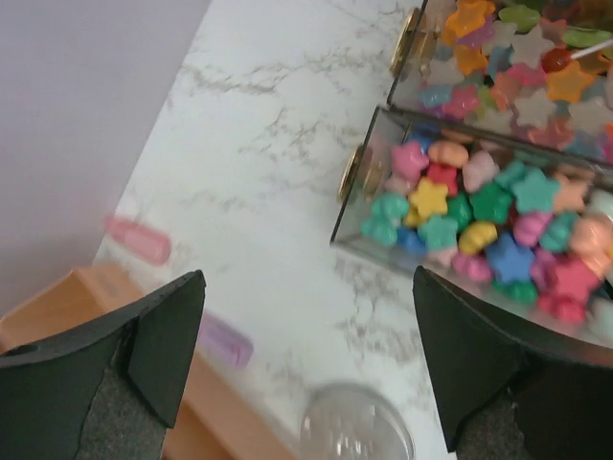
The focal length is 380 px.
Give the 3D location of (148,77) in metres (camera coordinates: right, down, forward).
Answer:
(-0.140, -0.132, 0.320)

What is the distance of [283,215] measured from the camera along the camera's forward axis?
0.299m

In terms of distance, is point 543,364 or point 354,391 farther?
point 354,391

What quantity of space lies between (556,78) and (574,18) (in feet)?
0.103

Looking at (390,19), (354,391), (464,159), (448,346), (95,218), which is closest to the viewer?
(448,346)

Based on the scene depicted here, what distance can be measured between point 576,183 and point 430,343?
139 mm

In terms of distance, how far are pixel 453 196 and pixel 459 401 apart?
0.494 ft

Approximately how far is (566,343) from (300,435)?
0.259m

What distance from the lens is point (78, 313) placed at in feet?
1.207

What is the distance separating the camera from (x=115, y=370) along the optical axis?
0.082 metres

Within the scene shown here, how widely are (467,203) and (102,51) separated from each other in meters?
0.282

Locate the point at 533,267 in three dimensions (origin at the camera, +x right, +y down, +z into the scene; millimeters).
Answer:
(124, 20, 208)

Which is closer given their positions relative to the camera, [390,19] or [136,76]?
[390,19]

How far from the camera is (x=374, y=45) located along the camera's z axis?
261 mm

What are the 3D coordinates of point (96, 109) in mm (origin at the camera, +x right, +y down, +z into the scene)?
(-175, -99, 302)

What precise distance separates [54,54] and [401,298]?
11.53 inches

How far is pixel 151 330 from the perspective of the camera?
9.9 centimetres

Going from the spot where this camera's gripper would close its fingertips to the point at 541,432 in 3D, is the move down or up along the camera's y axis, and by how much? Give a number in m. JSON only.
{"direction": "down", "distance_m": 0.018}

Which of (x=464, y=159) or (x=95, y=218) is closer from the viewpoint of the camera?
(x=464, y=159)

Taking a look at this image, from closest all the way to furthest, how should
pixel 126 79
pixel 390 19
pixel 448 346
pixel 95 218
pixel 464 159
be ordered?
pixel 448 346 → pixel 464 159 → pixel 390 19 → pixel 126 79 → pixel 95 218

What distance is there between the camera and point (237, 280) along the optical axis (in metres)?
0.322

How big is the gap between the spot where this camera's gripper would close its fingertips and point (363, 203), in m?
0.093

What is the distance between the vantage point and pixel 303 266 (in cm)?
29.4

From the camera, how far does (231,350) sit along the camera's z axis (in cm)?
30.8

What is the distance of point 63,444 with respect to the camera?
0.223 ft

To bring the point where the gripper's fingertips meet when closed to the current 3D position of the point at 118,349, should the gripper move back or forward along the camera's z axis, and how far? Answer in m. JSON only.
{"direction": "back", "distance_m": 0.067}

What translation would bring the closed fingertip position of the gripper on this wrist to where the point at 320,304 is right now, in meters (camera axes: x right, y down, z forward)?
(0.008, 0.037, 0.140)
